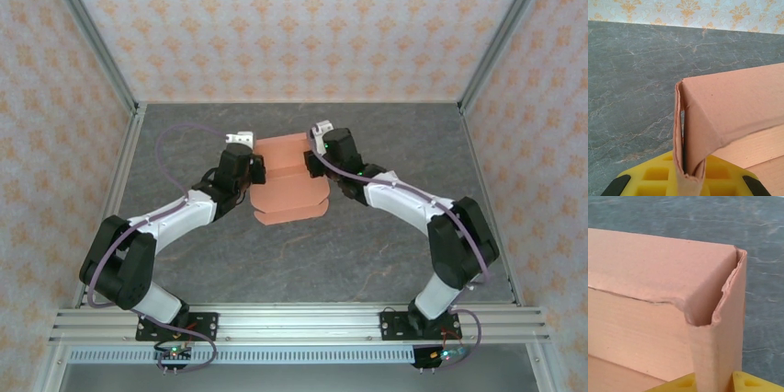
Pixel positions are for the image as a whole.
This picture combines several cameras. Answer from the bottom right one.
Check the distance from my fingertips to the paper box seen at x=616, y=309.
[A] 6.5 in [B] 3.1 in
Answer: [B]
